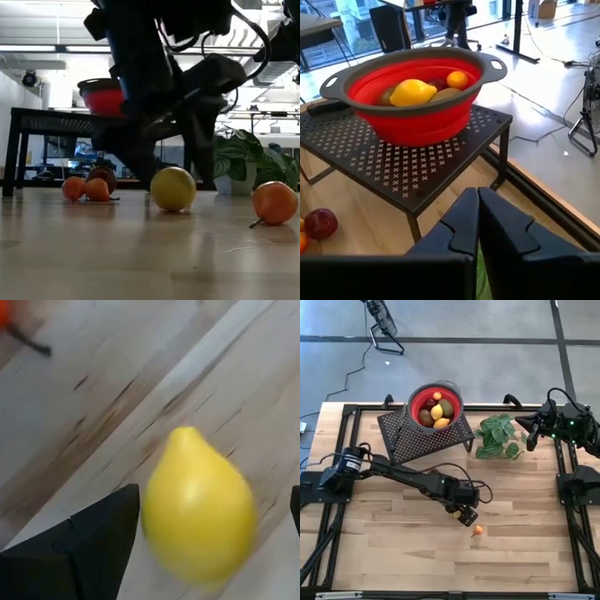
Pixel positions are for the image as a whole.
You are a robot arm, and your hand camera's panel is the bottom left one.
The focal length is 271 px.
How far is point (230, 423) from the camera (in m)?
0.124
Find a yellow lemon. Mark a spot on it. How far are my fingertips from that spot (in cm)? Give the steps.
Where the fingertips would meet: pixel (214, 499), depth ≈ 11.0 cm
Yellow lemon: pixel (198, 504), depth ≈ 8.9 cm
Forward = object depth - fingertip depth = 8.9 - 11.0 = -2.1 cm
Right of the fingertips ≈ -0.7 cm
Down from the fingertips ≈ -0.2 cm
Distance = √(forward² + right² + down²) = √((-2.1)² + (-0.7)² + (-0.2)²) = 2.2 cm
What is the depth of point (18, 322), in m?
0.095
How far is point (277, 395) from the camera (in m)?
0.128
